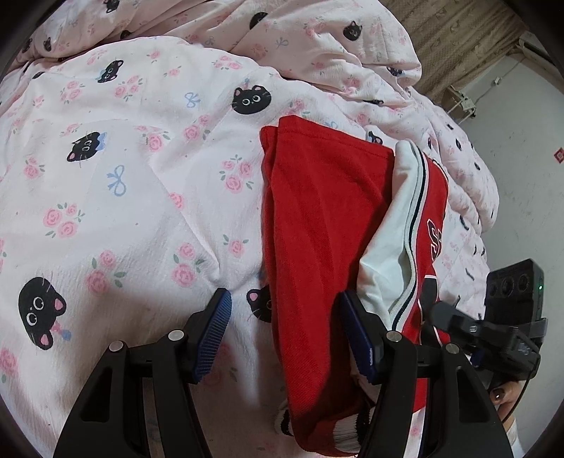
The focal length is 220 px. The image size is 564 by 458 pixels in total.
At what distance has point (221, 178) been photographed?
0.13 m

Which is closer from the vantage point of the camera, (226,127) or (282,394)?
(282,394)

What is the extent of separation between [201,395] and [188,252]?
7.2 centimetres

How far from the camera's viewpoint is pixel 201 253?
0.10 meters

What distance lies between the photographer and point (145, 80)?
0.12 meters

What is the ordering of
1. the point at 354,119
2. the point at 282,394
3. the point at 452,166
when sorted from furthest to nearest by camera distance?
the point at 452,166 > the point at 354,119 > the point at 282,394

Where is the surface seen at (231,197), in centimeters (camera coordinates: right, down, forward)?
(-3.1, -2.4, 12.6)

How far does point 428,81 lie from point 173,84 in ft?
6.81

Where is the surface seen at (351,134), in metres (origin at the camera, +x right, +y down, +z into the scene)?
(0.059, -0.090, 0.165)

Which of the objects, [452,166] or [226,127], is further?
[452,166]

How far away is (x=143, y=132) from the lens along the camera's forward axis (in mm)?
111

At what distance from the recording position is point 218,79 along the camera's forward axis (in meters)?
0.13

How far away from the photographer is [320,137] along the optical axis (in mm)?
141

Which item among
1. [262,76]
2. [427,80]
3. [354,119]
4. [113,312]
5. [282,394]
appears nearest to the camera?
[113,312]

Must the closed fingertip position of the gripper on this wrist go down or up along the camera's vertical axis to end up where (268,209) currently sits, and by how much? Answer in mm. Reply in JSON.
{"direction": "up", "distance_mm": 52}

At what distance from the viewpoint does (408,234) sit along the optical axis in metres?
0.13

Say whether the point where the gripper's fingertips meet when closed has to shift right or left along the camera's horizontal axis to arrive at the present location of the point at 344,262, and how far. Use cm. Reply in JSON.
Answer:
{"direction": "right", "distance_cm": 3.6}

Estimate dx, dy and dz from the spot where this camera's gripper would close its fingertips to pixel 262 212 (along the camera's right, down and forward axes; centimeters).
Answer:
(-1.2, -5.0, 0.1)

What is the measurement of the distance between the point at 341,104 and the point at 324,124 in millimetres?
87

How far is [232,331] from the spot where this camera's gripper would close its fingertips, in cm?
4.3

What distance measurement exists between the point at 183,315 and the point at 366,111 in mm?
271

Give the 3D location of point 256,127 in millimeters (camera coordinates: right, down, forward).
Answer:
(-20, -82, 144)

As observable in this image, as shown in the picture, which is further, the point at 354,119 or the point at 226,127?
the point at 354,119

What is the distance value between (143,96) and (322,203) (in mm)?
168

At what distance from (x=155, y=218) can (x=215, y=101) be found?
9.9cm

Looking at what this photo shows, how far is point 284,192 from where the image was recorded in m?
0.13

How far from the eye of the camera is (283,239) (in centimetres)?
11.3
